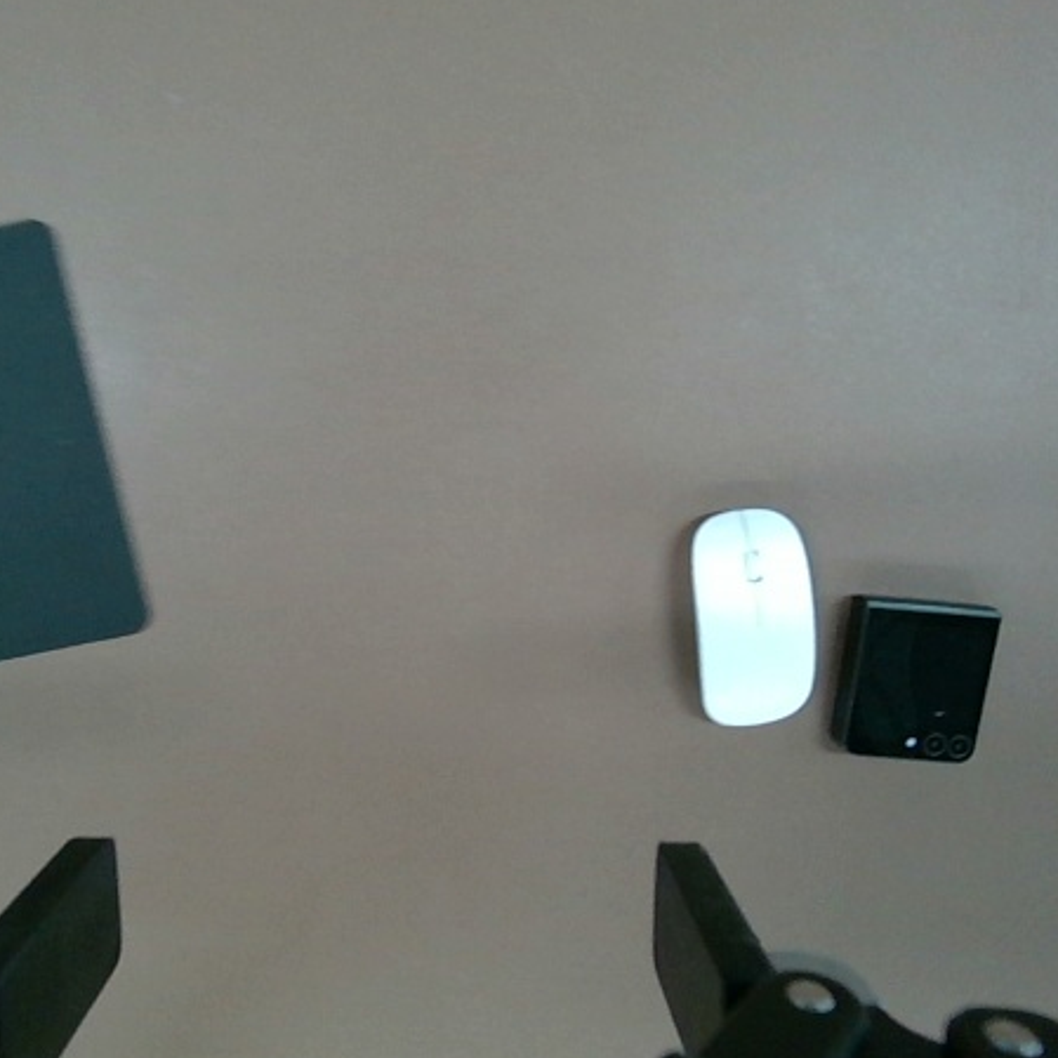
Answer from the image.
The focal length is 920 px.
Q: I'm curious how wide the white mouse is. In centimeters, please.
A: It measures about 6.0 cm.
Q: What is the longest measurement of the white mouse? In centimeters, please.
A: I'd put the white mouse at 11.1 cm.
